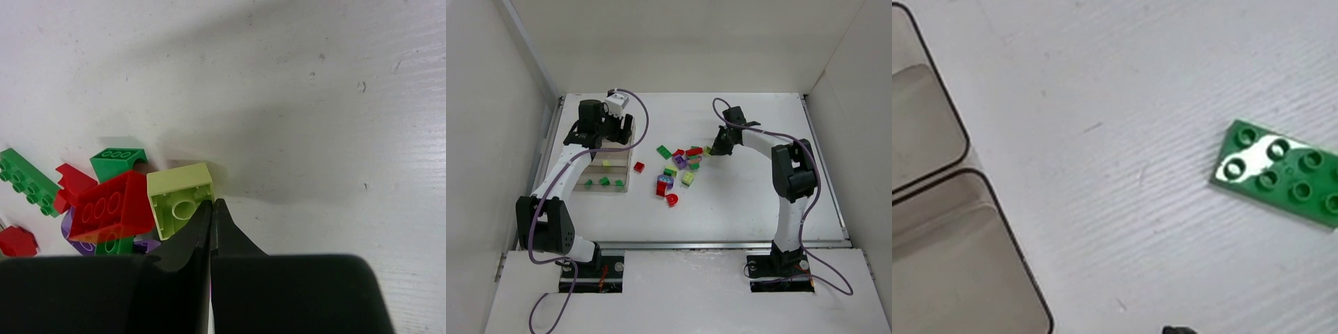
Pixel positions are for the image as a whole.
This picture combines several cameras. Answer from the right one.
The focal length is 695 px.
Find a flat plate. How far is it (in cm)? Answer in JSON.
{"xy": [1285, 175], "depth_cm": 32.3}
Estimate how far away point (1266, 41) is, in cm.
34.0
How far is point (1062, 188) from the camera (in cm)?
33.6
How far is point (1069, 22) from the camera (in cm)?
34.7
